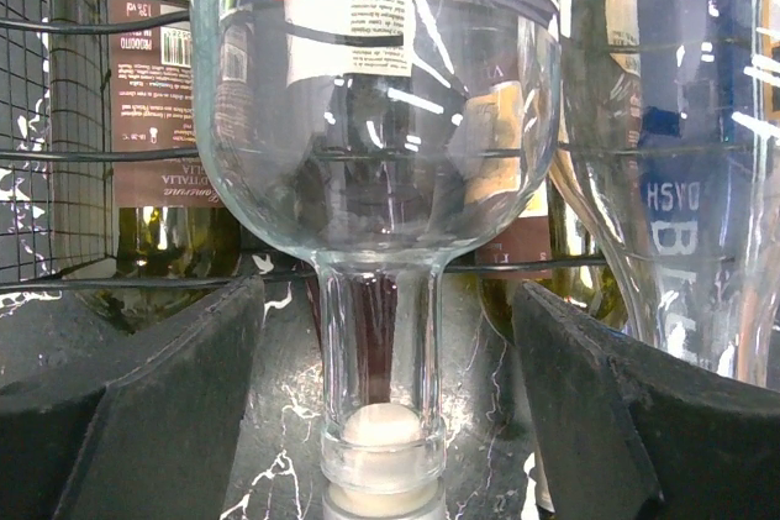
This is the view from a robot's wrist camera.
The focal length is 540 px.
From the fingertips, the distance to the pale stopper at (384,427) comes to 3.6 centimetres.
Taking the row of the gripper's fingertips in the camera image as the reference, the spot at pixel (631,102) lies above it.
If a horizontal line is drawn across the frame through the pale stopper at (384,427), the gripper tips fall above it.
